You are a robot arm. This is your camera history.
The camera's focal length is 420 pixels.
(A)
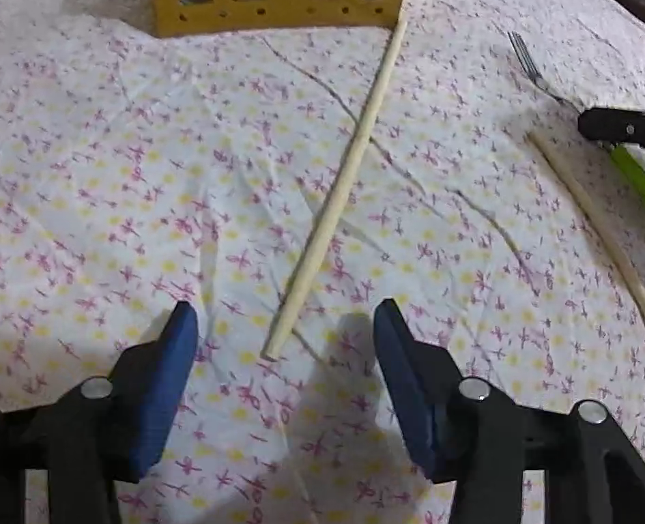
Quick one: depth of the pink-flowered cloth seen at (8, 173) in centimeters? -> 14.0
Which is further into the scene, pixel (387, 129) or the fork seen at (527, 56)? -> fork seen at (527, 56)
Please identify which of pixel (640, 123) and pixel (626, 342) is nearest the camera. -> pixel (626, 342)
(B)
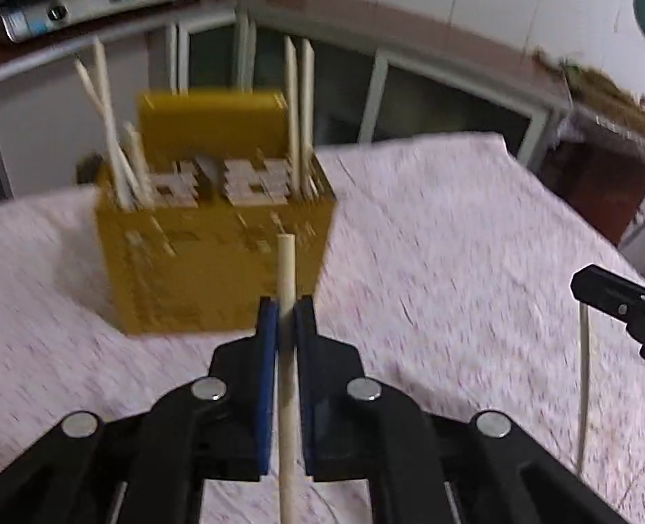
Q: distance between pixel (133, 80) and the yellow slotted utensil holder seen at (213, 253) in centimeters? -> 108.0
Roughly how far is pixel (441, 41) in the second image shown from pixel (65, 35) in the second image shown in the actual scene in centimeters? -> 109.1
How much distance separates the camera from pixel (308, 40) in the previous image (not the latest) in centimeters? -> 21.5
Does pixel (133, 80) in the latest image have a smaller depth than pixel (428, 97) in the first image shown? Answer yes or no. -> no
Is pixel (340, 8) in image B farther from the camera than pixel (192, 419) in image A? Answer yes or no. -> yes
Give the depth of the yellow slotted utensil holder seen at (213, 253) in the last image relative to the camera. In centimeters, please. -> 26.5
